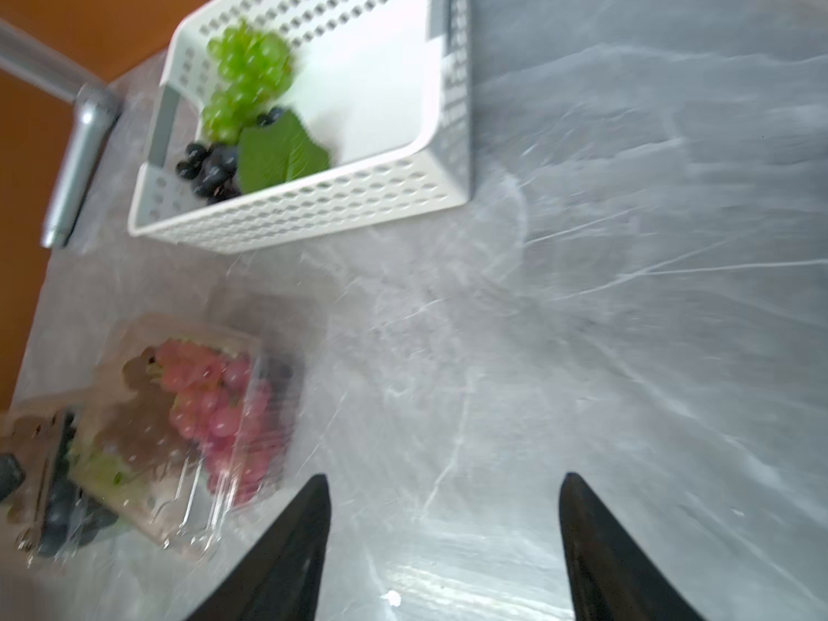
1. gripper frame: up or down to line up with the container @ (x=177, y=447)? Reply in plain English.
To aim directly at the container @ (x=177, y=447), the end effector must shift, in its own frame, down.
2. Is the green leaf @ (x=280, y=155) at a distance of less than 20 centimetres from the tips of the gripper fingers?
no
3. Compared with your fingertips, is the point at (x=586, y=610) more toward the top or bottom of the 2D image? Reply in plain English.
The point at (x=586, y=610) is closer to the bottom edge than the fingertips.
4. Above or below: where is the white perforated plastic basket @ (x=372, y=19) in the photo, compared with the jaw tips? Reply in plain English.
The white perforated plastic basket @ (x=372, y=19) appears above the jaw tips in the photo.
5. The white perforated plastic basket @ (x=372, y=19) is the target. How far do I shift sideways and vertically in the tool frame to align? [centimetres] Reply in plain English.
To center the white perforated plastic basket @ (x=372, y=19) on the tool axis, the gripper moves 7.0 centimetres to the left and 13.8 centimetres up.
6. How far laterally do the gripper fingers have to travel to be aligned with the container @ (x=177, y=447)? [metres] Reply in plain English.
The lateral offset of the container @ (x=177, y=447) from the gripper fingertips is 0.197 metres to the left.
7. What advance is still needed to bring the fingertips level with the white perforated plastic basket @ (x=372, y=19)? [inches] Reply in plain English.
The axial distance from the jaws to the white perforated plastic basket @ (x=372, y=19) is 14.0 inches.
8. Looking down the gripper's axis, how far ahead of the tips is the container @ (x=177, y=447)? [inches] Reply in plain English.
The forward distance from the fingertips along the gripper's pointing direction to the container @ (x=177, y=447) is 5.1 inches.
